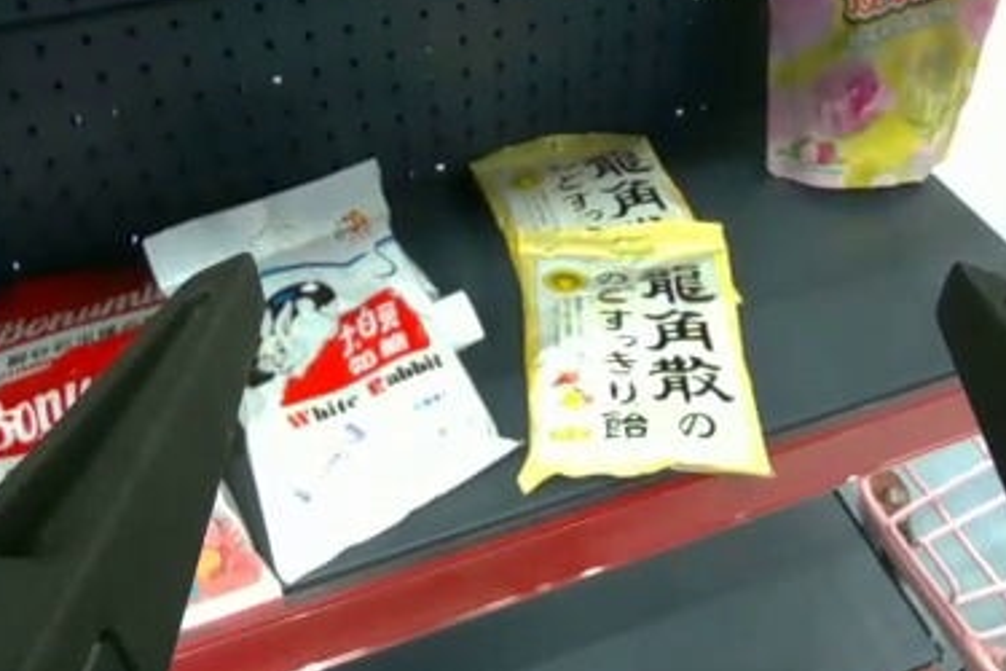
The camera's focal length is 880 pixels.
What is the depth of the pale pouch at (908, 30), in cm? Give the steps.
Physical size ≈ 14.8 cm
Endpoints: (768, 30), (985, 30)
Apparent size = 985 - 768 = 217 px
Depth = focal length × physical size / apparent size = 880 × 14.8 / 217 = 60.0 cm
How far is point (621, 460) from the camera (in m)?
0.46
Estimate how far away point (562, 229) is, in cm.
57.8
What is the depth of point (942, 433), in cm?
53.6
